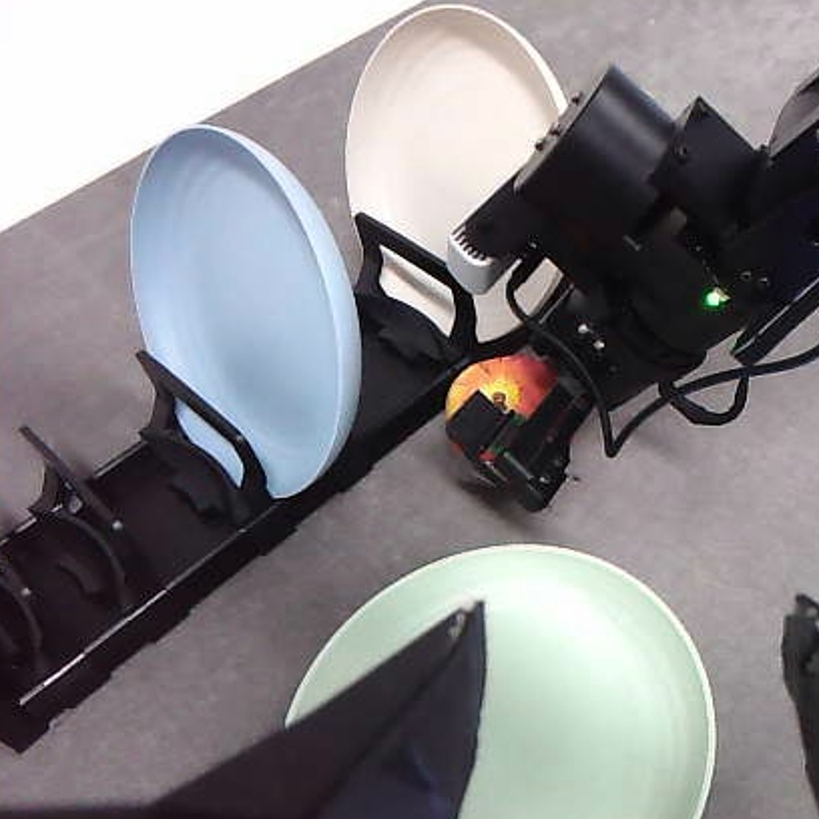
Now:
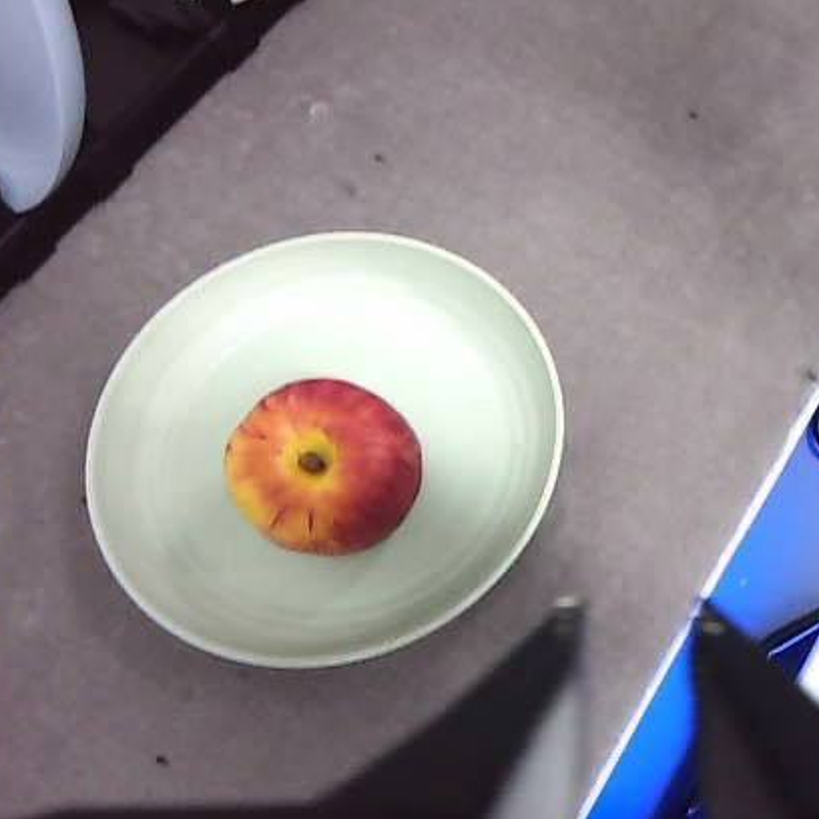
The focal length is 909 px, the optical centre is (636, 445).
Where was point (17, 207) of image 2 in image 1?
[274, 494]
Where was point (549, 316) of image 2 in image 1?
[708, 640]
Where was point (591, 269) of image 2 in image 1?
[752, 601]
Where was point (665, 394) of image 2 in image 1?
hidden
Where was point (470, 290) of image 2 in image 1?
[641, 610]
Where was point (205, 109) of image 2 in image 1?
[439, 424]
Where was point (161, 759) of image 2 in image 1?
out of view
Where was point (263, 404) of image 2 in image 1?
hidden
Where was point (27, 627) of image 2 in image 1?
out of view
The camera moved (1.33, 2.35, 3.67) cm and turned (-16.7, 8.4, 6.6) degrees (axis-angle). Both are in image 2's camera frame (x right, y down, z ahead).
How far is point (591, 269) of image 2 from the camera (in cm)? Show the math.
Same point in image 1: (752, 601)
Lens distortion: small
With the camera's turn undone = (752, 601) rotated by (16.7, -8.4, -6.6) degrees = (619, 327)
Shift in y = 327 - 269 = 58 px
Pixels from centre = 327 - 445 = -118 px
Depth = (focal length * move down - pixels from centre * move ahead) / shift = (909 * 2.35 - (-118) * 3.67) / 58 = (2136.15 - (-433.06)) / 58 = 2569.21 / 58 = 44.3 cm
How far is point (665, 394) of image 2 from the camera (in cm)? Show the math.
Same point in image 1: hidden, so can't triangulate
Estimated depth ≈ 42.2 cm
